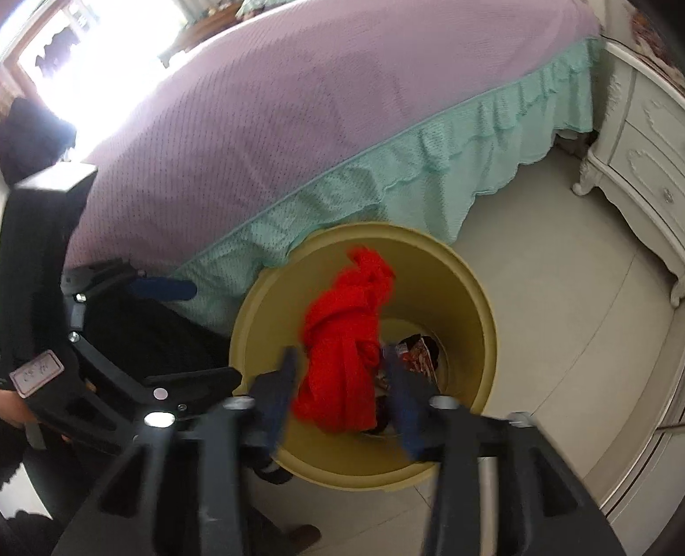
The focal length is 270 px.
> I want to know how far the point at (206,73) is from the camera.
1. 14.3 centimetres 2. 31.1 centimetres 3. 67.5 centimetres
1
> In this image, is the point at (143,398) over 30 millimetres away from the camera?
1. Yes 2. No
1
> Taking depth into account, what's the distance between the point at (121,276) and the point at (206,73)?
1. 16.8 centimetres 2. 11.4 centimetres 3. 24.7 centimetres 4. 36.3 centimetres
1
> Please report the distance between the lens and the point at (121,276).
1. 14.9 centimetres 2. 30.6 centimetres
1
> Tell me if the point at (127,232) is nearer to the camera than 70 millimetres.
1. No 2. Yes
1
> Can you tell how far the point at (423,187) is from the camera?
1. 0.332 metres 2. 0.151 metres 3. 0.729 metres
1
